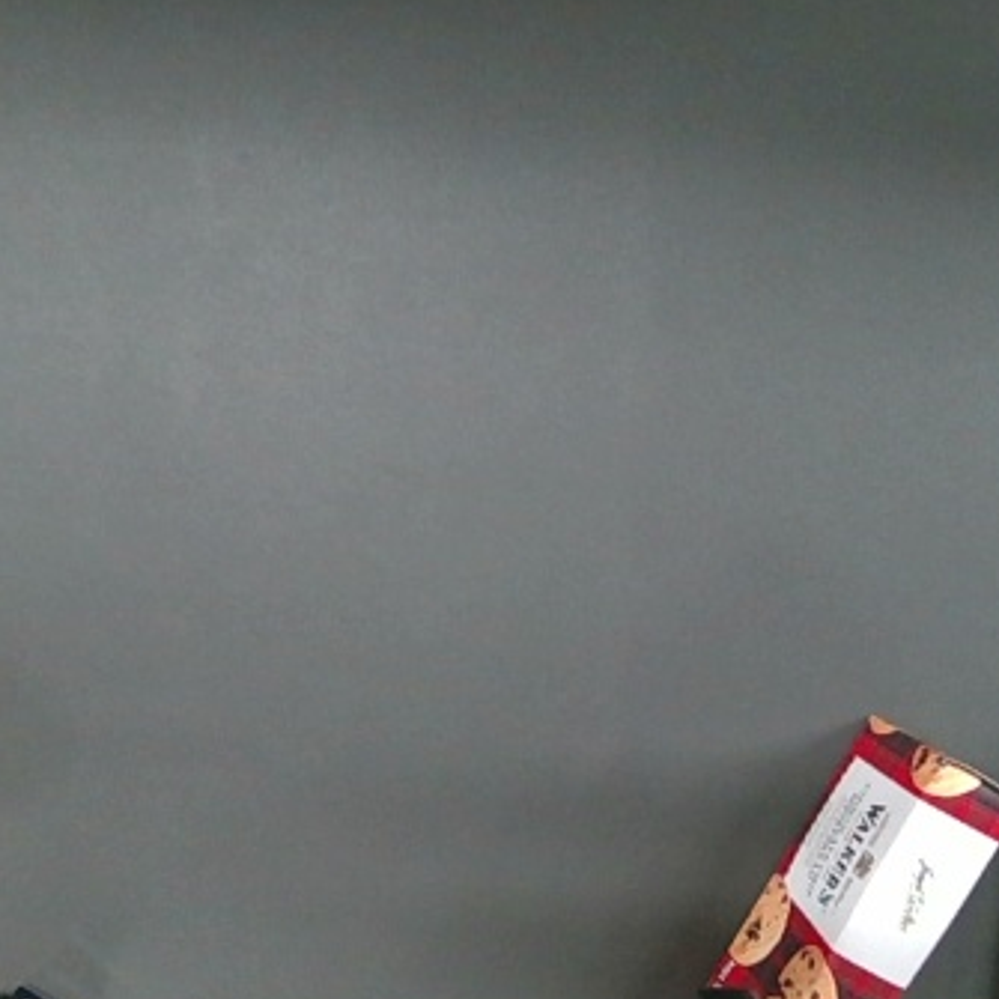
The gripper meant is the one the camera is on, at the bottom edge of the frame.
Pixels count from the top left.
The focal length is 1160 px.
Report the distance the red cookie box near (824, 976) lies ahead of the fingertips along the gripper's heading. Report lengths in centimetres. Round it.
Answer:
29 centimetres.
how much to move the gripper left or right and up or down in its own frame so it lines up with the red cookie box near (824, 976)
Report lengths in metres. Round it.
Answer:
0.18 metres right; 0.14 metres down.
